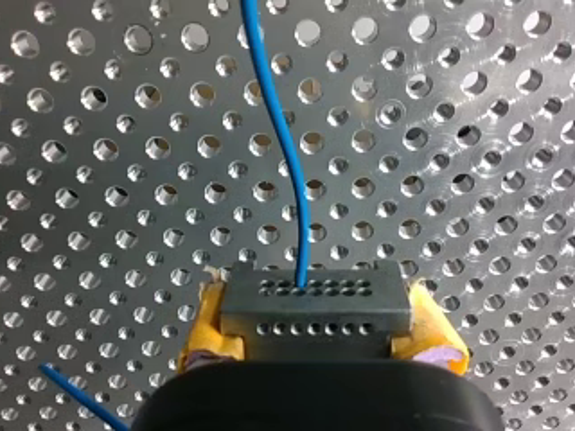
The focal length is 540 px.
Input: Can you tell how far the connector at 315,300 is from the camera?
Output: 12.0 cm
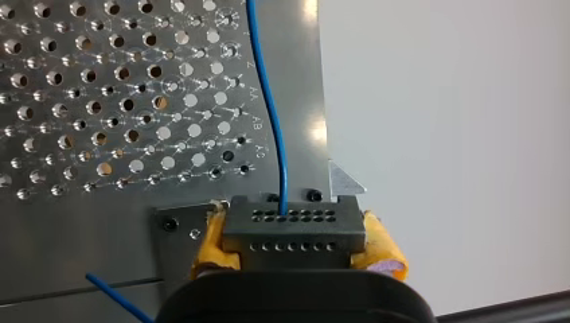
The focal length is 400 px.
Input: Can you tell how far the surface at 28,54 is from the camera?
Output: 24.8 cm
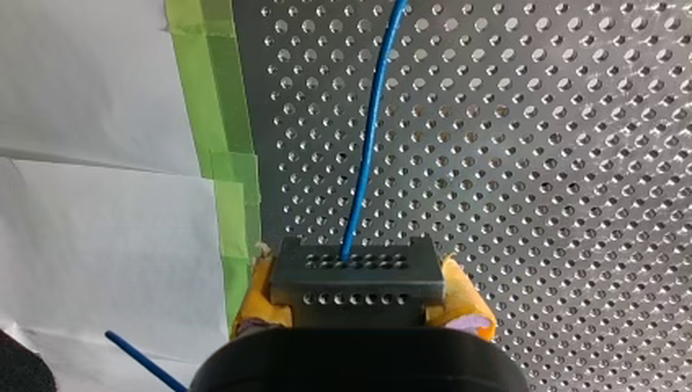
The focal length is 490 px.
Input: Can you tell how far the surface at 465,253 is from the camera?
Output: 42.5 cm
